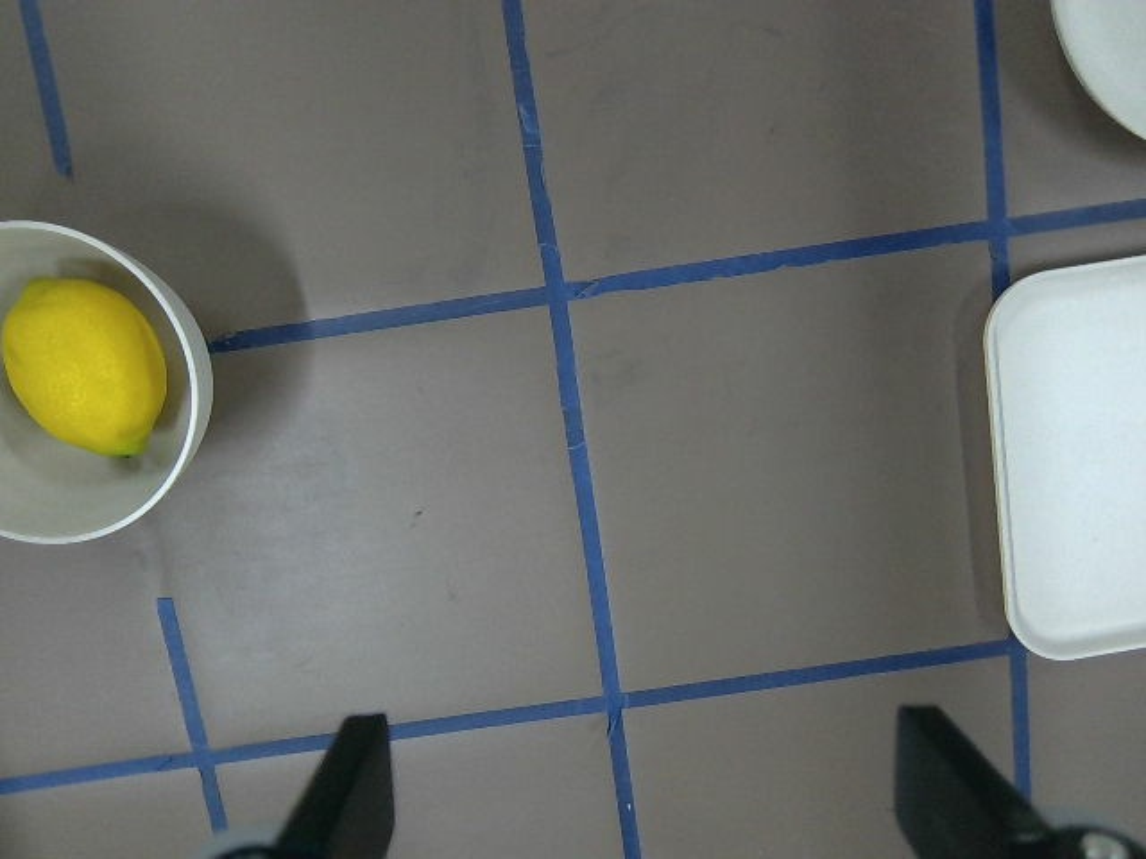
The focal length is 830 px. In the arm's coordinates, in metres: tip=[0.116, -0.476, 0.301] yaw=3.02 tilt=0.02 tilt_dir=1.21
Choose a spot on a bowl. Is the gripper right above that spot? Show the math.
Bowl: pixel (65, 493)
Where the gripper would land: (603, 471)
Error right in the image ~ -0.279 m
Error up in the image ~ 0.000 m
Image right, in the arm's axes = (cos(yaw), sin(yaw)) = (cos(3.02), sin(3.02)) = (-0.993, 0.121)
Image up, in the arm's axes = (-sin(yaw), cos(yaw)) = (-0.121, -0.993)
Move = error right * image right + error up * image up = -0.279 * (-0.993, 0.121) + 0.000 * (-0.121, -0.993) = (0.277, -0.034) m
Goal = tip + move = (0.116, -0.476) + (0.277, -0.034) = (0.393, -0.510) m
Length of the move = sqrt(0.277**2 + (-0.034)**2) = 0.279 m
Lined up (within 0.02 m)? 0.279 >= 0.02, so no
